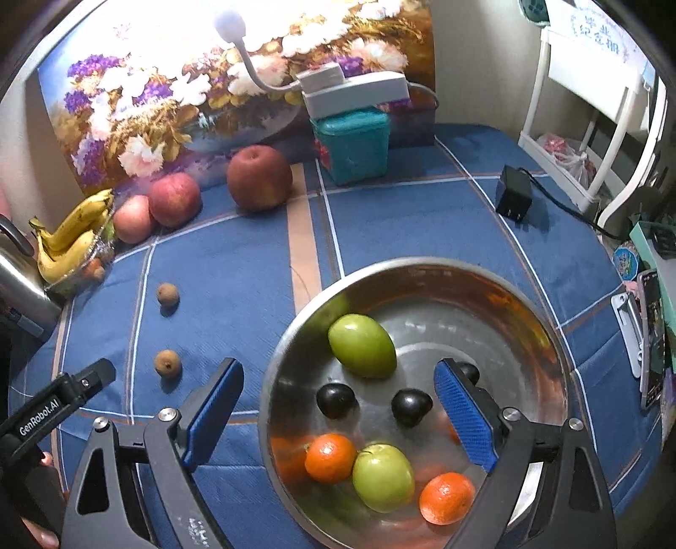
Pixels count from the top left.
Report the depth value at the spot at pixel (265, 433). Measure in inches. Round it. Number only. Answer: 6
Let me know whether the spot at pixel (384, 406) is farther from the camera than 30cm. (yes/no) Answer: no
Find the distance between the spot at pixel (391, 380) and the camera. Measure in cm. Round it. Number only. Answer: 19
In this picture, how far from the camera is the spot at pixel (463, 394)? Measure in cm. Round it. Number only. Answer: 8
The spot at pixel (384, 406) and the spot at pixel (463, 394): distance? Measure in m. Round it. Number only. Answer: 0.11
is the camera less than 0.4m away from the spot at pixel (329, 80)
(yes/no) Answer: yes
